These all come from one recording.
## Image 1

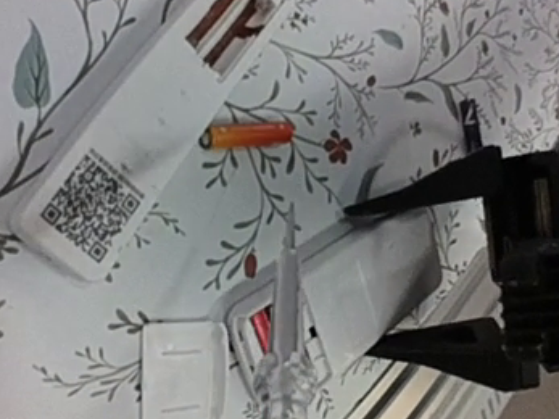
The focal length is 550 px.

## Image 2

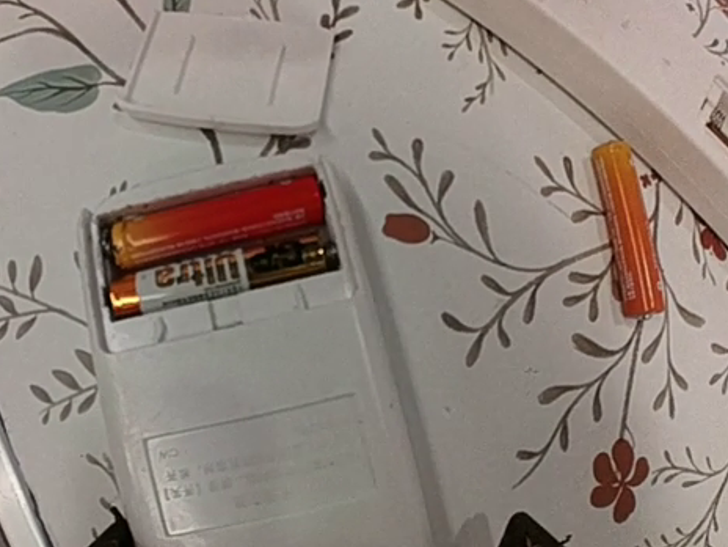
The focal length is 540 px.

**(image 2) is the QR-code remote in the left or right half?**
right

